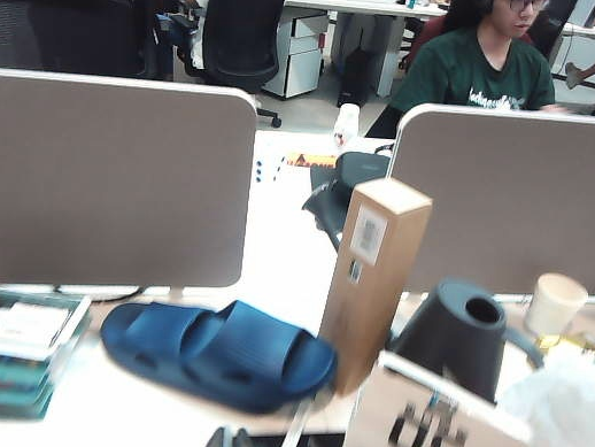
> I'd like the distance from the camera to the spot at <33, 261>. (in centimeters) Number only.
74.9
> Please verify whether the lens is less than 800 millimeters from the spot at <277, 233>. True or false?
false
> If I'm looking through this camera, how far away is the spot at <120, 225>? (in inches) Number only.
29.1
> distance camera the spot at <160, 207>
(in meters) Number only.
0.731
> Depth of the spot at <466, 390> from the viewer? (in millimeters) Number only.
619
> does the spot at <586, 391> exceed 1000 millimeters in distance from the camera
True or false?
false
